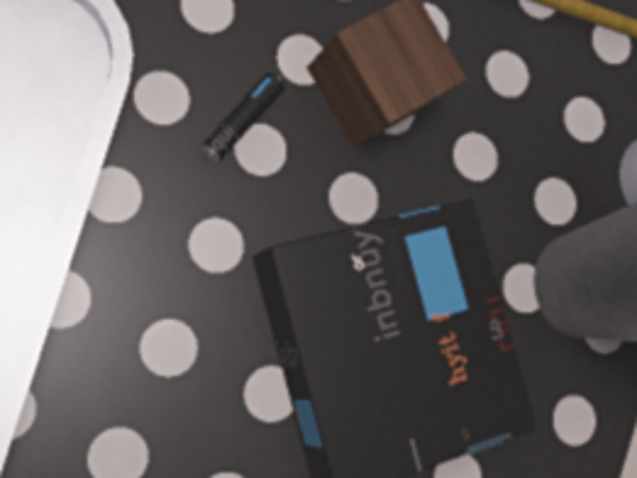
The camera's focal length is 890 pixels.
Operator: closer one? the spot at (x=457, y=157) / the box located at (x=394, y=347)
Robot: The box located at (x=394, y=347)
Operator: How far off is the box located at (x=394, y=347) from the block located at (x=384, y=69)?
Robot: 112 millimeters
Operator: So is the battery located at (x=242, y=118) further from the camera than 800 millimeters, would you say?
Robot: No
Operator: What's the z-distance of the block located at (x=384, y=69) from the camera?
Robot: 361 millimeters
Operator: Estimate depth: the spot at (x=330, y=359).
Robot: 348 millimeters
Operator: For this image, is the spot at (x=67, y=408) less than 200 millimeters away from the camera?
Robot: No
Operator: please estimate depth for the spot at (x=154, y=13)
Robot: 377 millimeters
